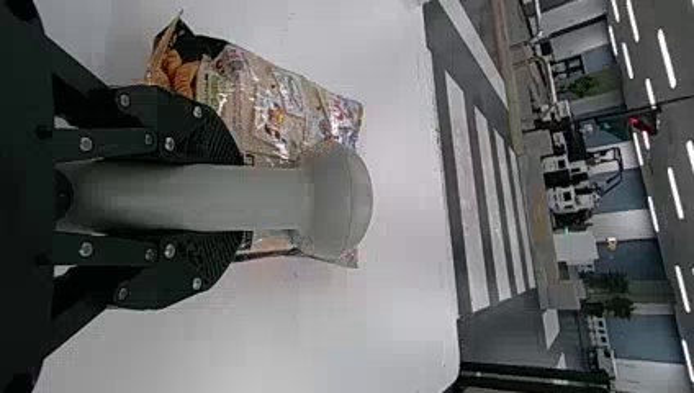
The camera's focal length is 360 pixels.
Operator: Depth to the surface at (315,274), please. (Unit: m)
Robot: That's 0.332 metres.
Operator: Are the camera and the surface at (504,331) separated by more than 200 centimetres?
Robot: yes
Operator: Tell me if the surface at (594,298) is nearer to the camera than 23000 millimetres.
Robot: yes
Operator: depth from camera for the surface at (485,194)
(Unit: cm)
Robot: Somewhere near 395.4 centimetres.
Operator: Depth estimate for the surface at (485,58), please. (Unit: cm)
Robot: Around 528.8 centimetres.
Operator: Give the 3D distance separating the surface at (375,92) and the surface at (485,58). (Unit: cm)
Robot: approx 551.0 centimetres
